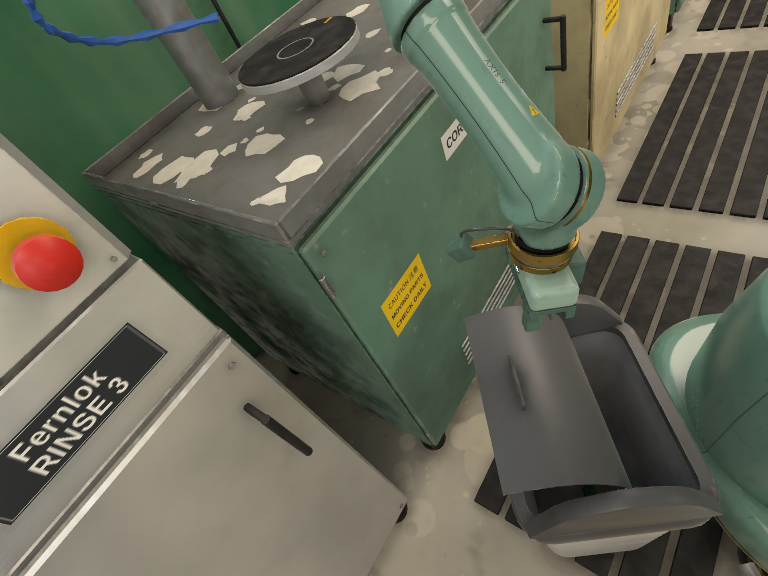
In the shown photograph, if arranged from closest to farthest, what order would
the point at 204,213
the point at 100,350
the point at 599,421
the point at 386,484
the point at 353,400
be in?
the point at 100,350 → the point at 599,421 → the point at 204,213 → the point at 386,484 → the point at 353,400

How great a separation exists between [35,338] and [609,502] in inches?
23.25

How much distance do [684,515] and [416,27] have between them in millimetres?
619

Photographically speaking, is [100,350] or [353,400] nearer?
[100,350]

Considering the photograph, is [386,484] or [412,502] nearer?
[386,484]

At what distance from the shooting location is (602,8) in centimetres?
105.4

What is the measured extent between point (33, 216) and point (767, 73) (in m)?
2.168

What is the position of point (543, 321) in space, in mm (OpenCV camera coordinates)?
(239, 50, 639)

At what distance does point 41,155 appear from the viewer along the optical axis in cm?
90.0

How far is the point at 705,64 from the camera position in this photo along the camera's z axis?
65.96 inches

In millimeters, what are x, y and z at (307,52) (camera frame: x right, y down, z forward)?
(-117, -360, 651)

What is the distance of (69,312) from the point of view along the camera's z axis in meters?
0.352

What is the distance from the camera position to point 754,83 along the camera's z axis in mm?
1522

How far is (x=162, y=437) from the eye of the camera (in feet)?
1.416

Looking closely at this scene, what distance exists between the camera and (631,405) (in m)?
0.772

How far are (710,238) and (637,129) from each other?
58.7 cm

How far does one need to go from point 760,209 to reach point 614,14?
2.264ft

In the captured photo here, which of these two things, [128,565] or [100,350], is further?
[128,565]

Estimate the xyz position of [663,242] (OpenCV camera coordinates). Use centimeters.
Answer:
(81.5, -13.3, 124.3)

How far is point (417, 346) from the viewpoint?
810 mm

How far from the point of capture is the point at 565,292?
0.423 meters

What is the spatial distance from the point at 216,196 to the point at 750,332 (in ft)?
2.490

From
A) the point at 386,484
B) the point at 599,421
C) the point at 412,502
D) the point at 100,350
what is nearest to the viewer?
the point at 100,350
